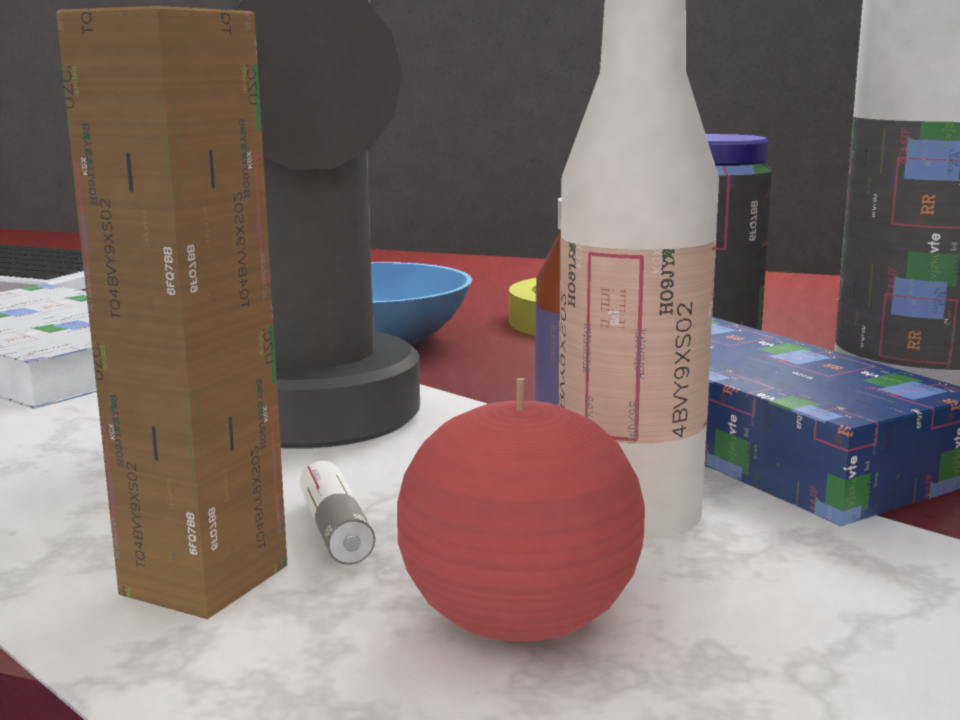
[request] Can you measure the battery at pixel (337, 513) to the box at pixel (827, 426) (inches)?
[reply] 7.8 in
[request] How far is the surface at (545, 218) from where the picture was taken (inches)?
[reply] 40.3 in
[request] distance camera the box at pixel (827, 426)
(Unit: inches)
[reply] 17.1 in
